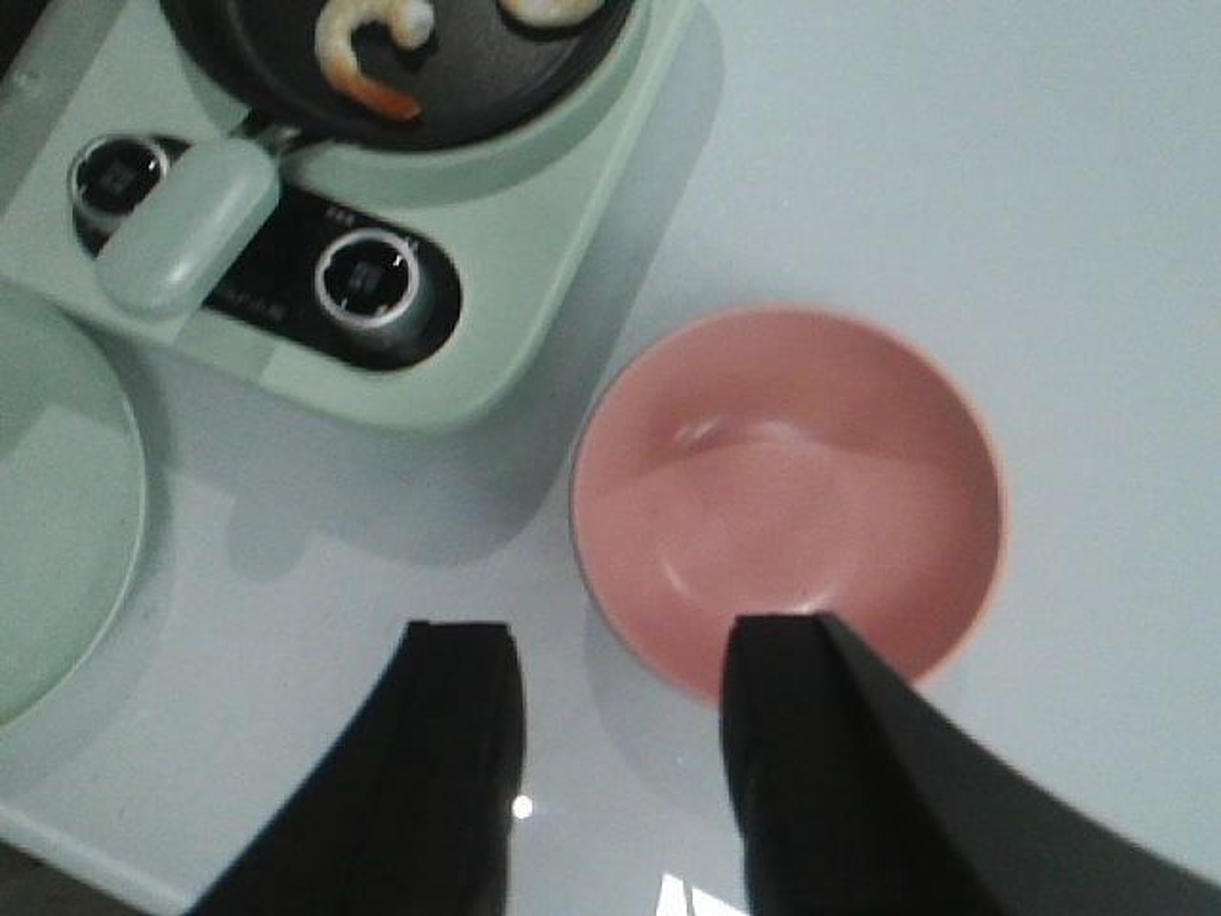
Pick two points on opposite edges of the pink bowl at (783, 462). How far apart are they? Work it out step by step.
Physical span: about 13.2 cm
Edge pixels: (573, 520), (996, 473)
Span in pixels = sqrt((996 - 573)^2 + (520 - 473)^2) = 426 px
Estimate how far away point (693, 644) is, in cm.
31.8
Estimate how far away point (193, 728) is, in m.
0.341
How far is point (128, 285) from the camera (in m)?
0.262
